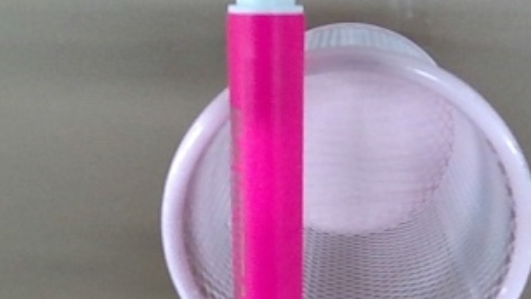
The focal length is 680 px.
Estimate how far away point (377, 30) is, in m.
0.23
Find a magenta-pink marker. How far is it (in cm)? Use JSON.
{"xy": [266, 25], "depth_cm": 12.5}
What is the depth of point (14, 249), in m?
0.27
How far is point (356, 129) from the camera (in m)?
0.25
